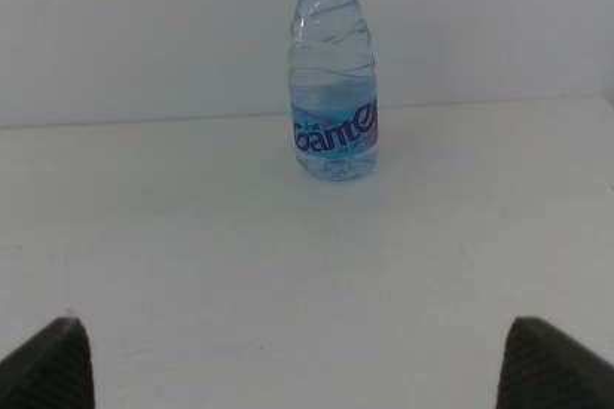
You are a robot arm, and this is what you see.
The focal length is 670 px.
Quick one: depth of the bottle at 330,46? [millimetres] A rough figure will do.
466 mm
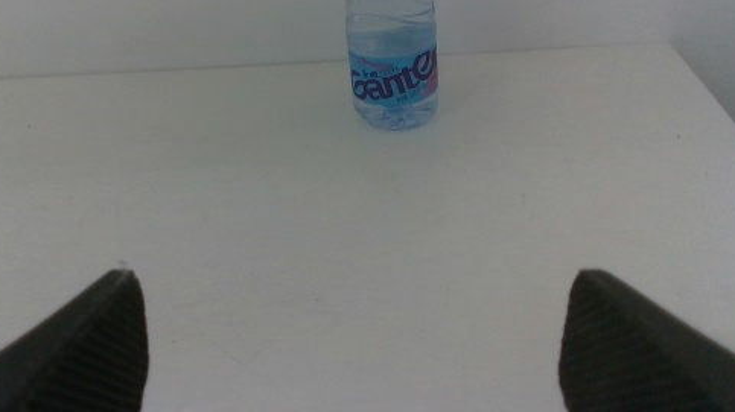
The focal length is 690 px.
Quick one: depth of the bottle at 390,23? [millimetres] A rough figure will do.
472 mm
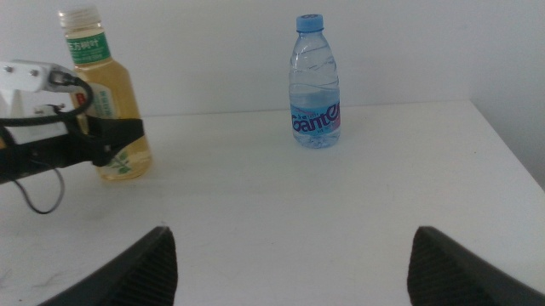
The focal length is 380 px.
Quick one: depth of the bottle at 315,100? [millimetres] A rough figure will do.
478 mm
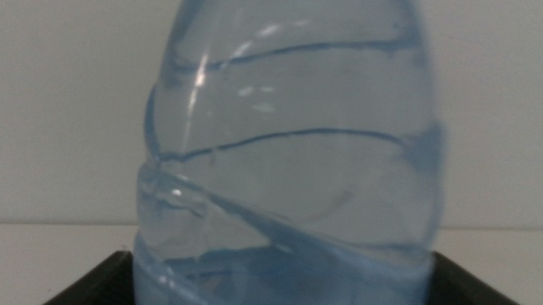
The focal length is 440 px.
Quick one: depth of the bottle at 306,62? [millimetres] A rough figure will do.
195 mm
